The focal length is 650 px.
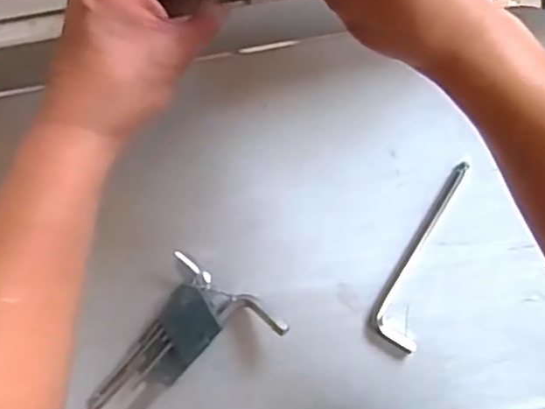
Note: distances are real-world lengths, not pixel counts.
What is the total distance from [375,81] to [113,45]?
23.9 centimetres

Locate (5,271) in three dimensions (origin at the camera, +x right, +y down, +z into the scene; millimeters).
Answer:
(-137, 35, 356)

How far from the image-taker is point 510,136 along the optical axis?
0.330m

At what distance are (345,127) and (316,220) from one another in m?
0.081

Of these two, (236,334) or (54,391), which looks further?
(236,334)

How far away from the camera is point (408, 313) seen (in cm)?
52.4

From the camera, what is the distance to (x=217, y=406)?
0.515 metres

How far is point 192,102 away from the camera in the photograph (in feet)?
1.707

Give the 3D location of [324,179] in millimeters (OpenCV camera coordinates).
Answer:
(44, -21, 536)

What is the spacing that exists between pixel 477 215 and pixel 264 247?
0.582 ft

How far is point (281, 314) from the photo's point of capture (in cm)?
52.4

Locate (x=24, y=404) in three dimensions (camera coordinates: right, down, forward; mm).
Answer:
(-128, 105, 356)

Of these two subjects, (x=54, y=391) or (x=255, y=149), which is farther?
(x=255, y=149)

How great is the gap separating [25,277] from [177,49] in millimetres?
157

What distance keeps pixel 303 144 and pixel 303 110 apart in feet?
0.091

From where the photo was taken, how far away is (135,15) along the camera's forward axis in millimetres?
378

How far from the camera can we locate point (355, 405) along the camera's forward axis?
521 millimetres

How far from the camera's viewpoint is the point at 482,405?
20.25 inches

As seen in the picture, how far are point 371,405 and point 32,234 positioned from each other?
30.0 centimetres

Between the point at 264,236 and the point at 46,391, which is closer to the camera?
the point at 46,391

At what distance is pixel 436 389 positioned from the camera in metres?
0.518
